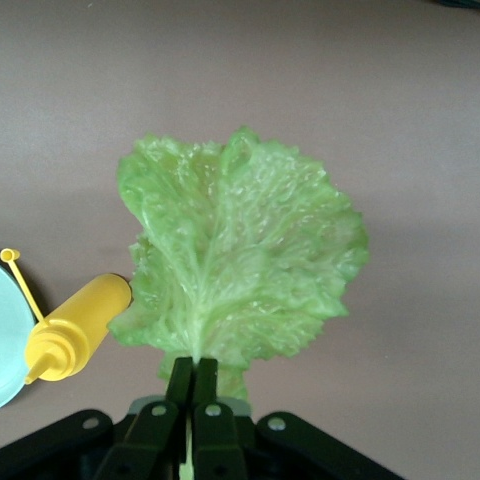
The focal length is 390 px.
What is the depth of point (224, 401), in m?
0.13
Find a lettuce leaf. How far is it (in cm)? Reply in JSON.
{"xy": [248, 250], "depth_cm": 15.9}
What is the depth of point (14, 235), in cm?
41.3
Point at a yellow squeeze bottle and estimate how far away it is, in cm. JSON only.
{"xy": [66, 337], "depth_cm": 27.8}
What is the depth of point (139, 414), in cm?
11.5
